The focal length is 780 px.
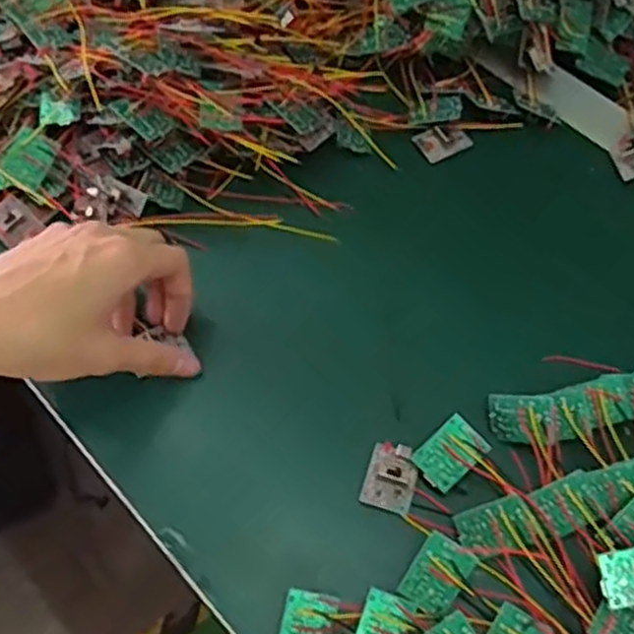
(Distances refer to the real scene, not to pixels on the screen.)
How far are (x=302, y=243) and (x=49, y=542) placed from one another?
32.49 inches

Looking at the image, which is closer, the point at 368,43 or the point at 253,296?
the point at 253,296

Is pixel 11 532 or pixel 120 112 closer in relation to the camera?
pixel 120 112

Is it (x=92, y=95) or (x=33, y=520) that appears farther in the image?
(x=33, y=520)

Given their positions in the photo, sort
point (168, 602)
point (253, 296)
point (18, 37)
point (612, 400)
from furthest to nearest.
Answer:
point (168, 602) → point (18, 37) → point (253, 296) → point (612, 400)

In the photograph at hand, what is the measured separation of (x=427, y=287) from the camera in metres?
0.496

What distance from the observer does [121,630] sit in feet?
3.501

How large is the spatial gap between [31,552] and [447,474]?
899 millimetres

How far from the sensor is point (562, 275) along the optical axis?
19.62 inches

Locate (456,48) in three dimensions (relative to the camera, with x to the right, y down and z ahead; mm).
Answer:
(103, -199, 585)

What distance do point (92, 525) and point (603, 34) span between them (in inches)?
36.43

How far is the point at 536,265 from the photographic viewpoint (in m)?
0.504

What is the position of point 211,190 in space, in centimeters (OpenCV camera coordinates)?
(-7.1, -8.5, 52.5)

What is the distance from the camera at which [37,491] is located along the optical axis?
1131 millimetres

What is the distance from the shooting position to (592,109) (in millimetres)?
571

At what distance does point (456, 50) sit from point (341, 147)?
0.417 ft

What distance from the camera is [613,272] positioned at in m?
0.496

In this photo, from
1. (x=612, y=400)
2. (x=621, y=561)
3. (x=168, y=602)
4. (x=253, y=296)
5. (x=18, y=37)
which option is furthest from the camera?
(x=168, y=602)

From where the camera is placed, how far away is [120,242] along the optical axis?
399 millimetres

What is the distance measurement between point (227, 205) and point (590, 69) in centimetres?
29.7

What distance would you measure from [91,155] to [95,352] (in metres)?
0.179

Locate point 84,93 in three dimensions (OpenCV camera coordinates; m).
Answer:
(-0.148, -0.143, 0.502)

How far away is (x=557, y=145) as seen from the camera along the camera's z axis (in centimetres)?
55.1
